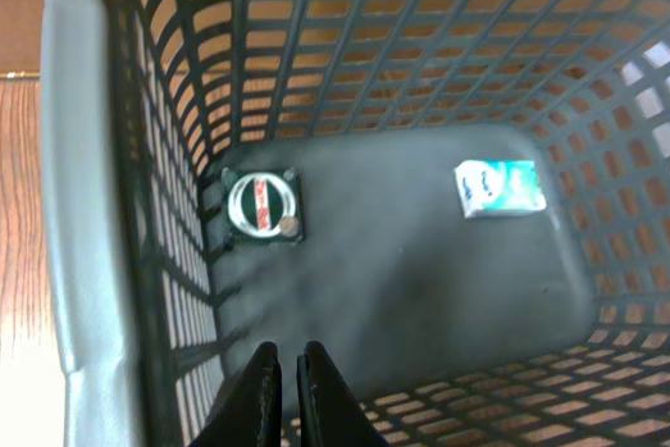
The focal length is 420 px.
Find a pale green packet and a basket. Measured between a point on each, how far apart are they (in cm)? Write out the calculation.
Pale green packet: at (497, 183), depth ≈ 38.6 cm
Basket: at (204, 78), depth ≈ 25.8 cm
Difference in the image plane ≈ 25.4 cm
Depth difference = 38.6 - 25.8 = 12.8 cm
Distance = sqrt(difference in the image plane^2 + depth difference^2) = sqrt(25.4^2 + 12.8^2) = 28.4 cm
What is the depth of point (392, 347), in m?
0.346
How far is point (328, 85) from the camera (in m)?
0.303
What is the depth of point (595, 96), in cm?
34.9
